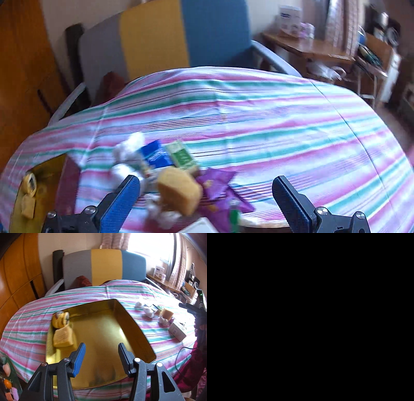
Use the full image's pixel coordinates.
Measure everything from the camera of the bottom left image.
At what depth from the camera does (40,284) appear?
34.06 inches

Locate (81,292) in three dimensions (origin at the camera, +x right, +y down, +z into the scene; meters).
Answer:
(-0.128, -0.196, 0.471)

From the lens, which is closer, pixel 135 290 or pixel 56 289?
pixel 135 290

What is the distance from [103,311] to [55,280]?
1010 millimetres

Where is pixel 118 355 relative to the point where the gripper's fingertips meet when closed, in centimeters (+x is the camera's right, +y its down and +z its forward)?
(4.9, 6.0, 9.1)

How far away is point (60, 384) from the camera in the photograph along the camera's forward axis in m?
0.042

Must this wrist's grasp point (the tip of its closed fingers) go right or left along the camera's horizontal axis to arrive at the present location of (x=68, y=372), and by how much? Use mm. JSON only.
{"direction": "left", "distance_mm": 32}

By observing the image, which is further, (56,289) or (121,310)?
(56,289)

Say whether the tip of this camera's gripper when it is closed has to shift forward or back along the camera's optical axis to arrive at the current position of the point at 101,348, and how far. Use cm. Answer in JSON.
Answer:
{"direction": "forward", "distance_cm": 10.7}

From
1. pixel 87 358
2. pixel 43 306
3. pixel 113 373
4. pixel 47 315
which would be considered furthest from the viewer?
pixel 43 306

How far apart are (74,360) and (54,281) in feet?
4.012

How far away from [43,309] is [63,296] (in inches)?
6.08

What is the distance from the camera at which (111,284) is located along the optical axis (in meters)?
0.516

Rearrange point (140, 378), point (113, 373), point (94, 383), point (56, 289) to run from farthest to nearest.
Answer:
point (56, 289)
point (113, 373)
point (94, 383)
point (140, 378)

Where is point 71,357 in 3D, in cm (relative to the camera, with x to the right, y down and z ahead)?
(-3.5, 3.9, 8.1)

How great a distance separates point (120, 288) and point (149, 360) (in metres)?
0.462

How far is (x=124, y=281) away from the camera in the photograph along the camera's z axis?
53.5 cm

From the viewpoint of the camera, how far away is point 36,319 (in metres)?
0.336

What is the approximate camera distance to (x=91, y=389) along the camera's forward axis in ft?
0.510

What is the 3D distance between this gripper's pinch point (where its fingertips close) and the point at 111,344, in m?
0.124

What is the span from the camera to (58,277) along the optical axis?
0.838 metres

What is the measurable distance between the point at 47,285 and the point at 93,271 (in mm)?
896

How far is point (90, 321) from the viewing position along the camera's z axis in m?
0.314

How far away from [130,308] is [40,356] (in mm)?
440

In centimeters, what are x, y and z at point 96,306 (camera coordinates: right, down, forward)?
(-2.1, -7.1, 32.7)

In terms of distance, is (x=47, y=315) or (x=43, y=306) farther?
(x=43, y=306)

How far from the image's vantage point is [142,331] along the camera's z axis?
20.5 cm
